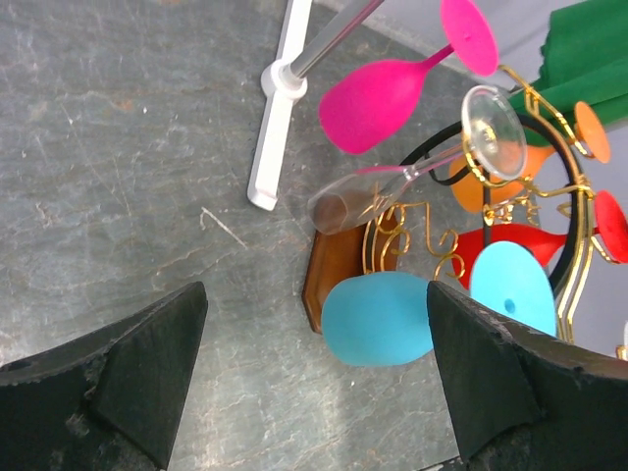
Is point x=587, y=322 nearer to the point the photo was taken from than point x=262, y=44? Answer in JSON.
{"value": false}
For this image, determine the depth of point x=11, y=326. In metres, please. Answer in JSON.
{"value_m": 0.31}
How far does the camera sit from point x=287, y=448 (metres)? Answer in JSON.
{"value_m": 0.42}
Need the closer of point x=237, y=127 and point x=149, y=358 to the camera. Answer in JSON.
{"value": "point x=149, y=358"}
How far is point x=149, y=358 away from point x=587, y=322 (metres)? Answer in JSON.
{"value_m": 0.94}
Estimate the distance from the camera to point x=184, y=169. In metres, please. Answer in JSON.
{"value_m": 0.43}
If you measured straight from point x=262, y=44 to point x=237, y=127 with a ruler, what would you get (metres)? Answer in JSON.
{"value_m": 0.14}
Between point x=287, y=448 and point x=184, y=169, how far is it (metres)? Answer in JSON.
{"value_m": 0.33}
